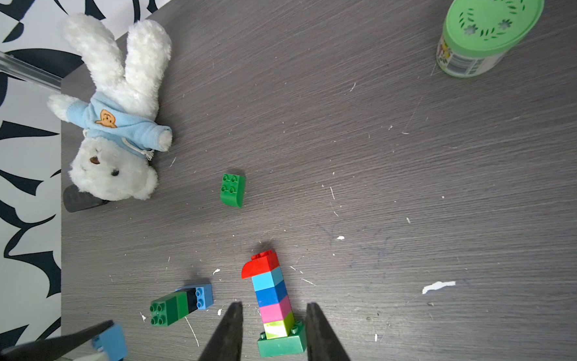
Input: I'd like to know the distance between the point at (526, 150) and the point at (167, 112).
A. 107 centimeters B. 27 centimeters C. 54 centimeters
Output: C
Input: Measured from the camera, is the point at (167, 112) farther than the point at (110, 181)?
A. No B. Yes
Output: B
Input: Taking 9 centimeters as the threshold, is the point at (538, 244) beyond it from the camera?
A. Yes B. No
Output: A
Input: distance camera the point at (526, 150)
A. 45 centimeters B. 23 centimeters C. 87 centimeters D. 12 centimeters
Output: B
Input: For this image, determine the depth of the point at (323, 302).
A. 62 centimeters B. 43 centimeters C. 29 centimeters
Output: C
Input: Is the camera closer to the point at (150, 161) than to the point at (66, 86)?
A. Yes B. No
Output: A
